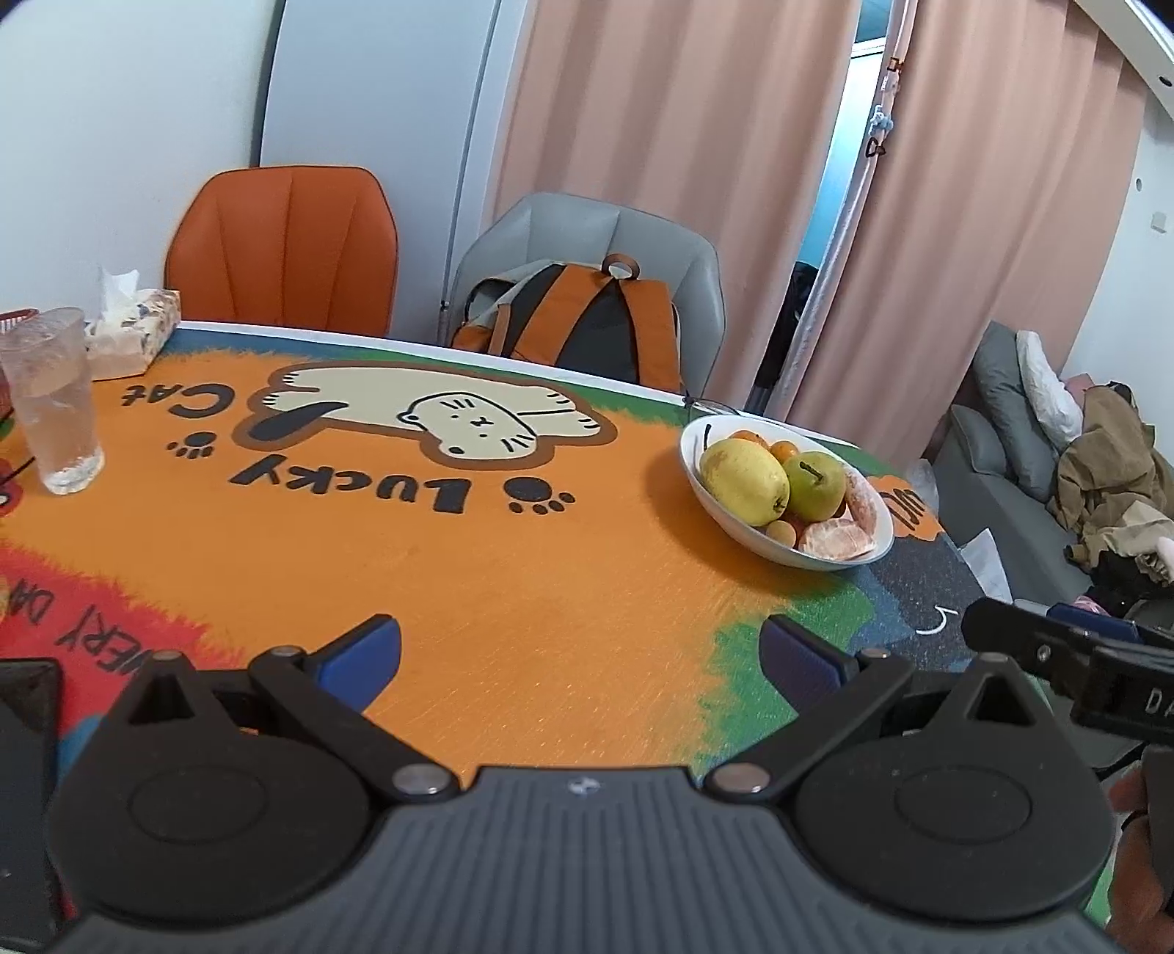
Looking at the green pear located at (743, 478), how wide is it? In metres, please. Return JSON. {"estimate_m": 0.055}
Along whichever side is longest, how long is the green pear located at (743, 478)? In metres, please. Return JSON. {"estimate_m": 0.076}
